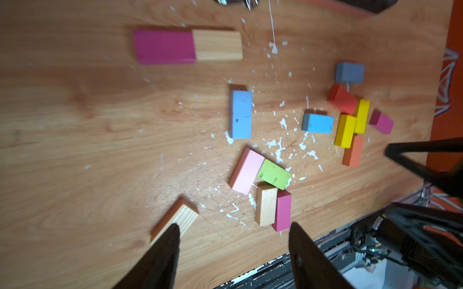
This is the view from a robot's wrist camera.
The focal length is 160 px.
What width must the gripper clear to close on the light blue block at (240, 114)?
around 3 cm
Which one is farther, camera-wise: the light blue block at (240, 114) or the magenta block at (164, 46)?
the light blue block
Quick one: depth of the plain wood block at (217, 45)?
around 19 cm
how big is the plain wood block at (217, 45) lengthwise
around 6 cm
